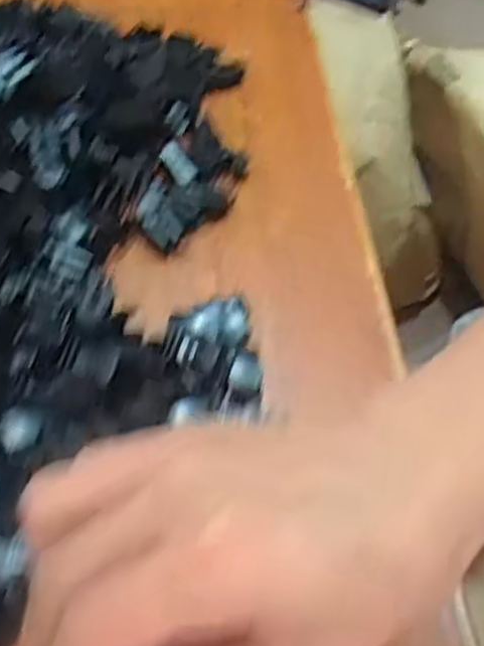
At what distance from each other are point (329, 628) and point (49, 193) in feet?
0.68

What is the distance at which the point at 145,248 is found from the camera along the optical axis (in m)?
0.33

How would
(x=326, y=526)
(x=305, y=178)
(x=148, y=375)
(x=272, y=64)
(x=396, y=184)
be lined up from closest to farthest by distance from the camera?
1. (x=326, y=526)
2. (x=148, y=375)
3. (x=305, y=178)
4. (x=272, y=64)
5. (x=396, y=184)

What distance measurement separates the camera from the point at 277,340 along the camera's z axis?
313mm

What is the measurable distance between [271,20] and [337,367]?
0.754 feet

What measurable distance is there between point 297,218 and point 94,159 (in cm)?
9.6

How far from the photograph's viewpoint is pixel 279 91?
1.306ft

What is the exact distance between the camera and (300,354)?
311mm

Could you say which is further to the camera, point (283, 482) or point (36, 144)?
point (36, 144)

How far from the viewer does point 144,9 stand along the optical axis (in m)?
0.45

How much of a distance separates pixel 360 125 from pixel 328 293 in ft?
1.77

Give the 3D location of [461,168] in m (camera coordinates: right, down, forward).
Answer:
(0.259, -0.184, 0.913)

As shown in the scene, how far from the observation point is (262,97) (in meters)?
0.40

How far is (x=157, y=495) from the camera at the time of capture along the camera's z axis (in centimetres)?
19.5

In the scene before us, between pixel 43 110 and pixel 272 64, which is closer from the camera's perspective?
pixel 43 110

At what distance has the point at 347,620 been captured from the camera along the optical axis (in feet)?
0.64

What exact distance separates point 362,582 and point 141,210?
0.635 feet

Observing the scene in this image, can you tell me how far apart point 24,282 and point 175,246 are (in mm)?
66

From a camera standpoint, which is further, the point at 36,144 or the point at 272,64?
the point at 272,64

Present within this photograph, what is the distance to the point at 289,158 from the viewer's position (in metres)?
0.37

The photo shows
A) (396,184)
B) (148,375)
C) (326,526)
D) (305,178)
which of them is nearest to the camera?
(326,526)

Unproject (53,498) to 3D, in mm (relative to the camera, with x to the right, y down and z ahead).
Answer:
(-51, 47, 212)

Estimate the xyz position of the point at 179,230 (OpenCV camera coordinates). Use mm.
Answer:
(-27, -41, 334)
